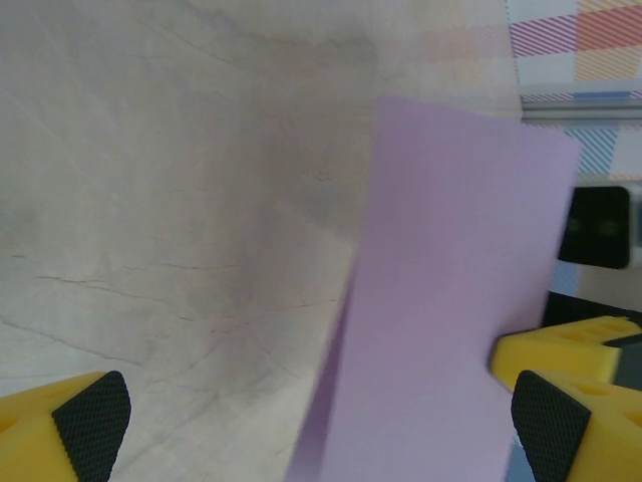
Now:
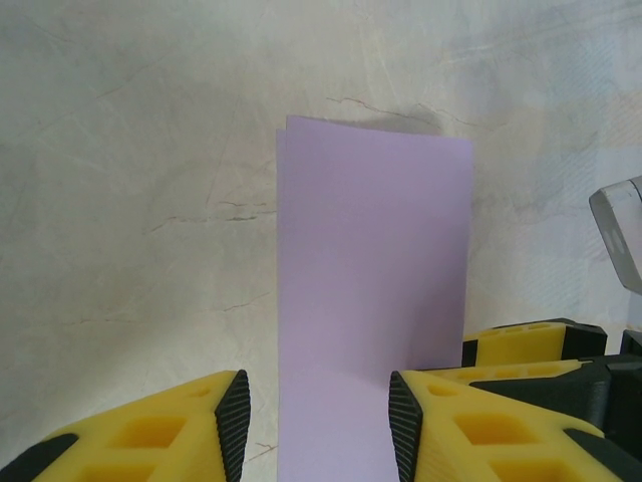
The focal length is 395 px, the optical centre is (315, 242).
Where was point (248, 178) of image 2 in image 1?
[325, 160]
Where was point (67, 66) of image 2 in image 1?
[286, 95]
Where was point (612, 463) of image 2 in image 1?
on the gripper
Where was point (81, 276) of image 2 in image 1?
[270, 185]
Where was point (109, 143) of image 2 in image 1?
[290, 130]
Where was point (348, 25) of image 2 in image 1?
[372, 96]
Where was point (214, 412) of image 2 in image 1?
on the gripper
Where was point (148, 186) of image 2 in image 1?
[296, 153]
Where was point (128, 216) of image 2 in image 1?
[288, 164]
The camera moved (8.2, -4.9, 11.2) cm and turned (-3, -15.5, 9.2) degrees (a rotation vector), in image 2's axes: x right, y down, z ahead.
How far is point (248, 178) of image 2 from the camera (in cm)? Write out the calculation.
Same point in image 1: (325, 160)
Lens distortion: small
With the camera's turn undone = (325, 160) rotated by (3, 15.5, -9.2) degrees = (420, 125)
Shift in x = 420 − 248 = 172 px
Pixels from centre = 420 − 315 = 105 px
Depth = (focal length × move right − pixels from centre × move ahead) / shift = (395 × 8.2 − 105 × 11.2) / 172 = (3239 − 1176) / 172 = 2063 / 172 = 12.0 cm
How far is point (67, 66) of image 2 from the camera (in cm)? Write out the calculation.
Same point in image 1: (286, 95)
Lens distortion: small
With the camera's turn undone = (286, 95) rotated by (3, 15.5, -9.2) degrees = (368, 68)
Shift in x = 368 − 67 = 301 px
Pixels from centre = 368 − 315 = 53 px
Depth = (focal length × move right − pixels from centre × move ahead) / shift = (395 × 8.2 − 53 × 11.2) / 301 = (3239 − 593.6) / 301 = 2645.4 / 301 = 8.8 cm
